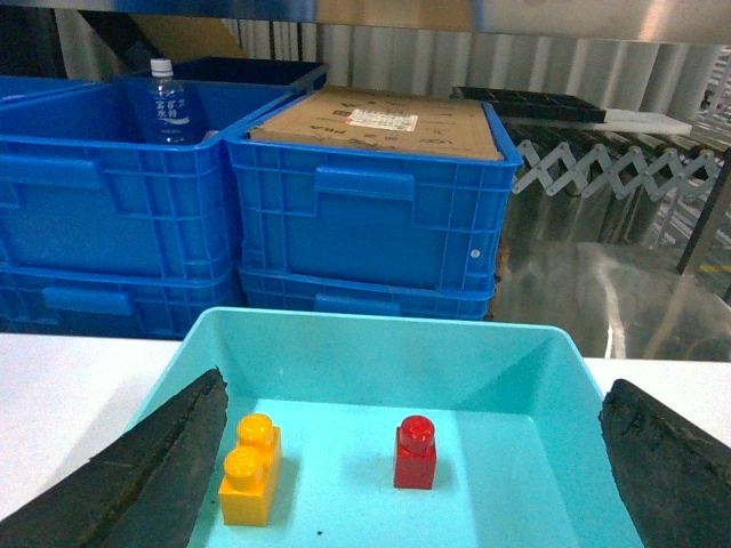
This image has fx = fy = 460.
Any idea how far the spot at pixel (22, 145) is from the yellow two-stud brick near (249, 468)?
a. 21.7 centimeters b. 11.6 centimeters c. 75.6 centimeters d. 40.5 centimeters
d
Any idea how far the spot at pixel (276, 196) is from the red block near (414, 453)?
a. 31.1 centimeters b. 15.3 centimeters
a
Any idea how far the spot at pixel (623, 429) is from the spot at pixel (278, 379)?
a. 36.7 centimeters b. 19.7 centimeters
a
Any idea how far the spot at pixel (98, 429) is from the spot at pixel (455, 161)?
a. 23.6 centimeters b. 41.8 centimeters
b
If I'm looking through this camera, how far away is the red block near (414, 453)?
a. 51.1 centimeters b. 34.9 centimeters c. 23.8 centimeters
b
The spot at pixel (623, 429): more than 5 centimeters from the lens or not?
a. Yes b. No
a
